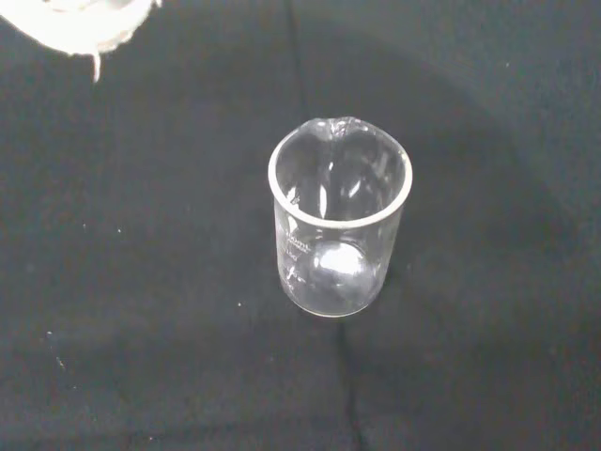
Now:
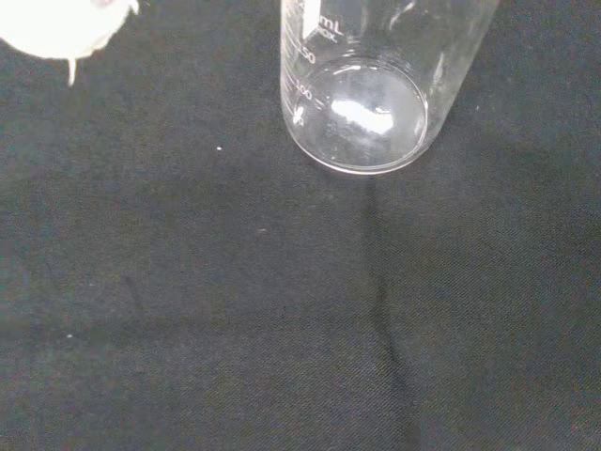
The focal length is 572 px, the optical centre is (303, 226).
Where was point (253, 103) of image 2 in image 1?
[259, 272]
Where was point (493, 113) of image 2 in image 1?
[419, 269]
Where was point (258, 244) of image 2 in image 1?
[268, 370]
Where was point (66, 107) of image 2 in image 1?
[137, 284]
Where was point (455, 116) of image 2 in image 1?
[394, 273]
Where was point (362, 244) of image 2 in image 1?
[337, 365]
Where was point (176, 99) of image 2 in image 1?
[209, 273]
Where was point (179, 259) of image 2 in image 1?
[217, 384]
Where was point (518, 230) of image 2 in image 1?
[439, 349]
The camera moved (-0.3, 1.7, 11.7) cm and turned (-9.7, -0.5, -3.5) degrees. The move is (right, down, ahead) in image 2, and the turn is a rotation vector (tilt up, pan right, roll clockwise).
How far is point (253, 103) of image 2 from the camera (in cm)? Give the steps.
In image 1: (259, 272)
Lens distortion: small
Corrected for the turn = (259, 272) rotated by (9.7, 0.5, 3.5) degrees = (264, 172)
Disparity in y = 172 - 103 = 69 px
Pixels from centre = 172 - 226 = -54 px
Depth = (focal length * move down - pixels from centre * move ahead) / disparity = (572 * 1.7 - (-54) * 11.7) / 69 = (972.4 - (-631.8)) / 69 = 1604.2 / 69 = 23.2 cm
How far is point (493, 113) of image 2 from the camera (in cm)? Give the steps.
In image 1: (419, 269)
Lens distortion: small
Corrected for the turn = (419, 269) rotated by (9.7, 0.5, 3.5) degrees = (424, 179)
Disparity in x = 424 - 493 = -69 px
Pixels from centre = 424 - 303 = 121 px
Depth = (focal length * move right - pixels from centre * move ahead) / disparity = (572 * (-0.3) - 121 * 11.7) / (-69) = (-171.6 - 1415.7) / (-69) = -1587.3 / (-69) = 23.0 cm
